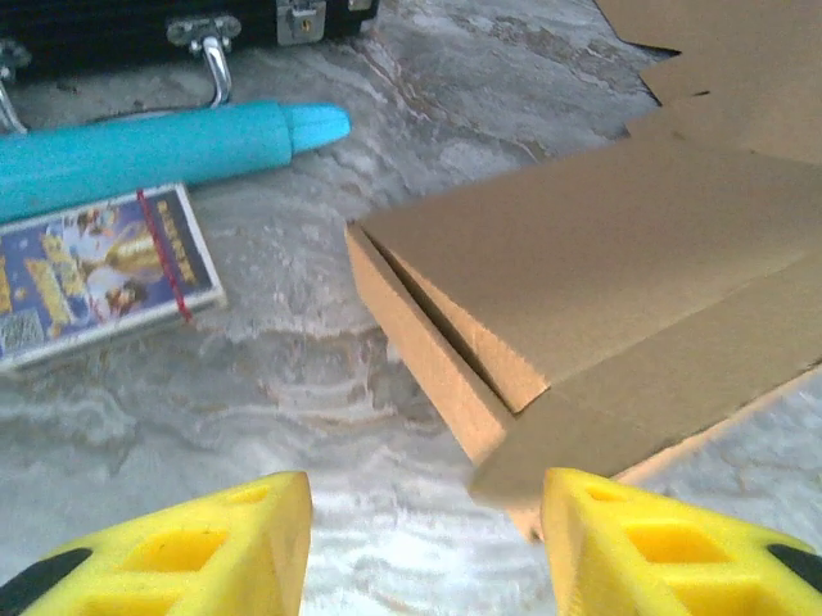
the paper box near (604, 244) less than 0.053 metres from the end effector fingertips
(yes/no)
no
